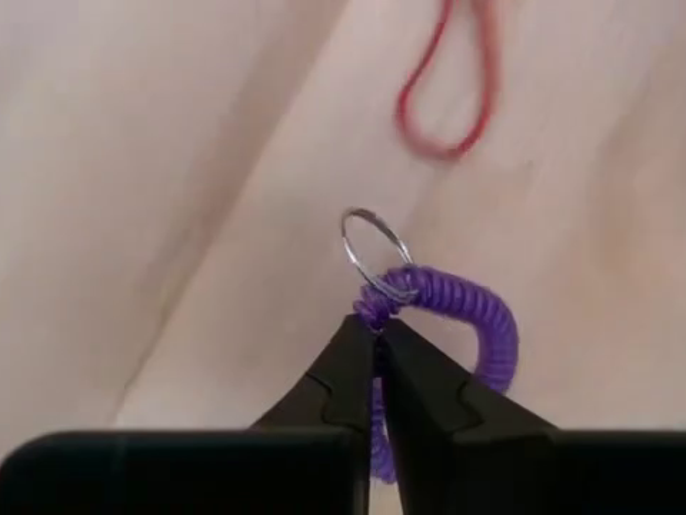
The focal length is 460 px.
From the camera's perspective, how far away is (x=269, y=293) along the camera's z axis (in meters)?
0.128

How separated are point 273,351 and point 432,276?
1.94 inches

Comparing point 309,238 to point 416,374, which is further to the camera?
point 309,238

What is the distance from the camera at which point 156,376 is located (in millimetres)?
123

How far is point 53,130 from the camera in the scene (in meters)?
0.114

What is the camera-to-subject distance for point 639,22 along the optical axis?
0.143 m

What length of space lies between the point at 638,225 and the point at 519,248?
0.138ft

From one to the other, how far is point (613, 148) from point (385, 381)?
0.361 ft

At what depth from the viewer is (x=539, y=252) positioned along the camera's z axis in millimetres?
142

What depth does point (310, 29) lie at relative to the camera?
125 millimetres

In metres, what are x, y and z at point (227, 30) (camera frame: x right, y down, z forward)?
(-0.030, -0.059, 0.121)

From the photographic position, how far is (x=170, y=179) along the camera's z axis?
0.396ft

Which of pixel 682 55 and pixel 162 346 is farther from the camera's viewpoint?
pixel 682 55

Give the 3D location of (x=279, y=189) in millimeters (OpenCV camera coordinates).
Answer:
(-17, -18, 126)

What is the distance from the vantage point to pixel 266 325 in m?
0.128

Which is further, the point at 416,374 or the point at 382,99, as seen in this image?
the point at 382,99

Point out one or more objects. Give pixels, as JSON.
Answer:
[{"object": "purple coil keyring", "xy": [480, 309]}, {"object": "small metal ring", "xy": [365, 245]}]

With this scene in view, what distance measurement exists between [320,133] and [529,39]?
69 mm
